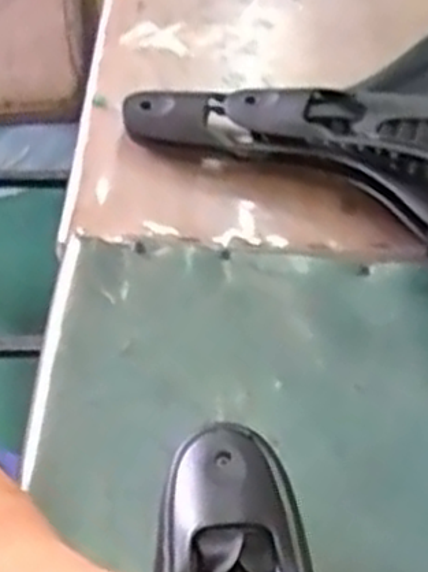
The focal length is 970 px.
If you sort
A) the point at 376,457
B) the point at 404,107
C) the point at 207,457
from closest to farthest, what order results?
the point at 207,457 → the point at 376,457 → the point at 404,107

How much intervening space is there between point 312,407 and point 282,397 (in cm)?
1.4

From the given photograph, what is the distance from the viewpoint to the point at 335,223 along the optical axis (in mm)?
507

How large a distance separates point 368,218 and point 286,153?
54 mm

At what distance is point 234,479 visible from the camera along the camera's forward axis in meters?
0.356

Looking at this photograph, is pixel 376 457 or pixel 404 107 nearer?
pixel 376 457

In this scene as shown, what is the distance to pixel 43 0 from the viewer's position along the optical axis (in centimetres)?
92.0

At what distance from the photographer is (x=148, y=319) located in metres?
0.452

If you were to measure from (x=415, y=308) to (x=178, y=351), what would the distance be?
0.379 ft

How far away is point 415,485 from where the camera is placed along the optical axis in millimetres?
406

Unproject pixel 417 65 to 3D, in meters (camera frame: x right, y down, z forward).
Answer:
(0.111, -0.119, 0.544)

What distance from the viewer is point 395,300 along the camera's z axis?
1.528 ft

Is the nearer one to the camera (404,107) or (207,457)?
(207,457)

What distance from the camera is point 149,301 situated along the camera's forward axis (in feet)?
1.501

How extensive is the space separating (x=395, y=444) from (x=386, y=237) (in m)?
0.123

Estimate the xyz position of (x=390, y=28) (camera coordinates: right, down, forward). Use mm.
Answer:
(108, -157, 619)

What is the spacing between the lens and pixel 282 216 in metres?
0.516

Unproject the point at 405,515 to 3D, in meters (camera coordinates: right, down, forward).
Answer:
(0.080, 0.096, 0.398)

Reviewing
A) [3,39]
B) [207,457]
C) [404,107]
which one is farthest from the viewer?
[3,39]

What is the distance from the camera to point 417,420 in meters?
0.428

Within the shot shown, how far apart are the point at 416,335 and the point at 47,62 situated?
519 millimetres
